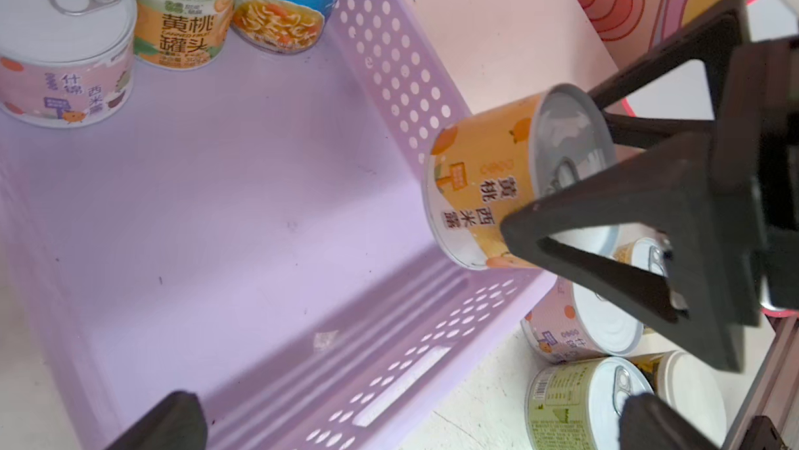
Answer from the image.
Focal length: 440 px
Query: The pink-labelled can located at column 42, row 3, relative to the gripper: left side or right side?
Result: Left
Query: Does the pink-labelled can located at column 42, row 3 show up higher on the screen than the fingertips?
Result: Yes
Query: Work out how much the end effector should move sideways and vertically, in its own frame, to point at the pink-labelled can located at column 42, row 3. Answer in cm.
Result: 18.1 centimeters to the left, 5.7 centimeters up
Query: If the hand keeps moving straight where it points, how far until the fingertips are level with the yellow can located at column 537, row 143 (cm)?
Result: Roughly 9.9 centimeters
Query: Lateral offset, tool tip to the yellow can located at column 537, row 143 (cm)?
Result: 5.1 centimeters to the right
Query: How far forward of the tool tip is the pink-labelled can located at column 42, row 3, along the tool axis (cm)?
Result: Roughly 16.5 centimeters
